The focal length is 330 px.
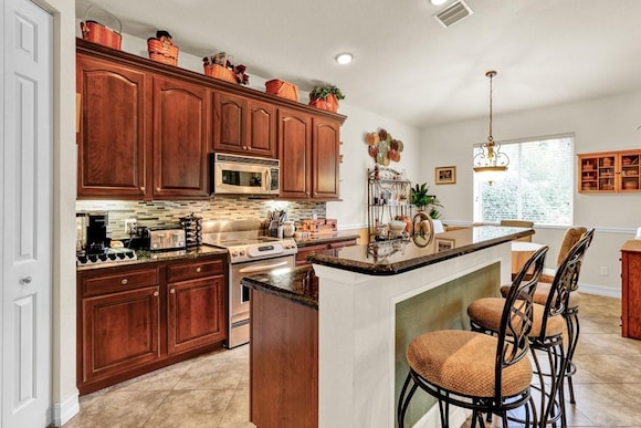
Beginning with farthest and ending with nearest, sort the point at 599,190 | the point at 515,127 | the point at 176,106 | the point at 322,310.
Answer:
the point at 515,127
the point at 599,190
the point at 176,106
the point at 322,310

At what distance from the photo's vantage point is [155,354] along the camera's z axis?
260 cm

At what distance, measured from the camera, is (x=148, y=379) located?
257 cm

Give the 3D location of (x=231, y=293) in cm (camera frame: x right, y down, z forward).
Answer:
(-79, 71, 299)

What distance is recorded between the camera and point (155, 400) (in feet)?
7.54

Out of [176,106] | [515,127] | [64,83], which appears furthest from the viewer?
[515,127]

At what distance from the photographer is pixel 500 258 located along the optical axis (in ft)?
7.77

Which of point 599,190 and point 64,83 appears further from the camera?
point 599,190

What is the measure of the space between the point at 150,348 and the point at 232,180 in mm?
1566

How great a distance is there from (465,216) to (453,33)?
3.37m

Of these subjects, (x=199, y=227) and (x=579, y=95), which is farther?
(x=579, y=95)

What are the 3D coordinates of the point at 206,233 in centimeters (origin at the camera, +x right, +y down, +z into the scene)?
(-117, 20, 346)

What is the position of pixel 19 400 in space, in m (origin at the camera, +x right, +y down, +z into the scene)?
(-1.63, 1.01, 1.87)

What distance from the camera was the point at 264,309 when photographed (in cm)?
163

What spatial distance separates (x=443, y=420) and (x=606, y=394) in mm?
1714

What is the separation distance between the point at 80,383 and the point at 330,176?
3.11 m

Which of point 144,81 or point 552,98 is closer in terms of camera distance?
point 144,81

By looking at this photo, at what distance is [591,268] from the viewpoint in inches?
181

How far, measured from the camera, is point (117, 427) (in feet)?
6.67

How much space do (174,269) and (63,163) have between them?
3.45 feet

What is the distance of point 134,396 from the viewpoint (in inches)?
92.7

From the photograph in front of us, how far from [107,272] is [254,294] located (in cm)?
131

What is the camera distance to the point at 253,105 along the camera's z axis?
3.42m
